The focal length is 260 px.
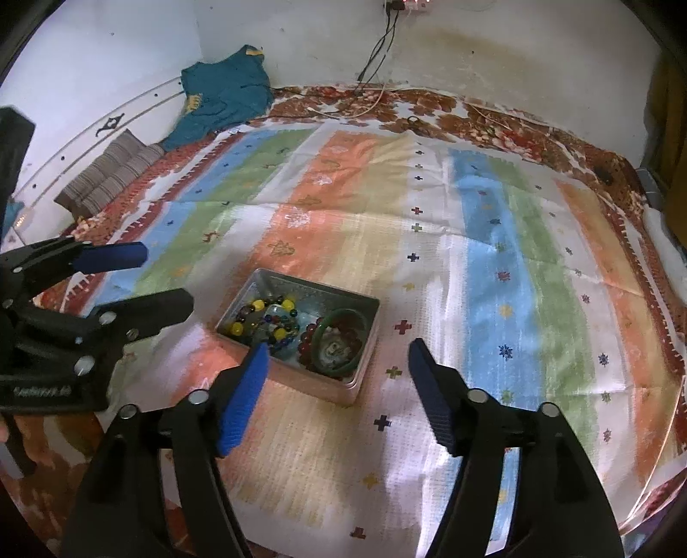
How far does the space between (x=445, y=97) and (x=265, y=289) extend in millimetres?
928

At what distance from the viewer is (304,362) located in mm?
268

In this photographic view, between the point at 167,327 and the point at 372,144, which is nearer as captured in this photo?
the point at 167,327

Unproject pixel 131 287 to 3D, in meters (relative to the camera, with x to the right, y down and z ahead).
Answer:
(-0.346, 0.010, 0.331)

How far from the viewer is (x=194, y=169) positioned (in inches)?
22.81

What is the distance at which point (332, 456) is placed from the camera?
0.202m

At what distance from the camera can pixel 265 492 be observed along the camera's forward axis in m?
0.173

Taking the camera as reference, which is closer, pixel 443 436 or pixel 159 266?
pixel 443 436

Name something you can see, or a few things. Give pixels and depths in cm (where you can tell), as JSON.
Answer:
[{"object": "folded striped cloth", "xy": [107, 176]}, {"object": "dark red bead bracelet", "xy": [307, 336]}, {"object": "small open metal tin", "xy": [361, 344]}, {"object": "multicoloured bead bracelet", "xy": [265, 320]}, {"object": "teal garment", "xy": [223, 98], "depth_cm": 75.1}, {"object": "green bangle", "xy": [339, 320]}]

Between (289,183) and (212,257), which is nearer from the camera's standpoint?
(212,257)

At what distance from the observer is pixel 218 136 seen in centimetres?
70.3

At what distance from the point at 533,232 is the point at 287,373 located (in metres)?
0.477

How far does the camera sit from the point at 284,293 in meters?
0.295

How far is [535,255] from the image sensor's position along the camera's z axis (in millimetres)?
357

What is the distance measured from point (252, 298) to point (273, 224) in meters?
0.176

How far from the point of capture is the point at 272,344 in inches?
10.91

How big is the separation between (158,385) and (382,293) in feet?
0.983

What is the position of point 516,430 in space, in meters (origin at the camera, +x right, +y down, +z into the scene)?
(0.054, 0.047, 0.060)
